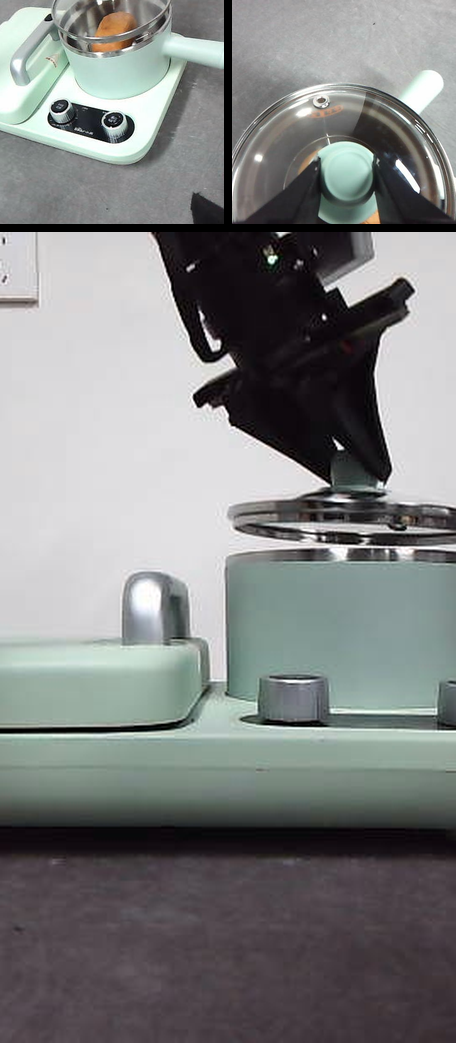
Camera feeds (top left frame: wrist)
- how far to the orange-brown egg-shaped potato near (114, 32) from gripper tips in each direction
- I'd say 2.8 cm to the right, 6.6 cm up and 29.4 cm forward.
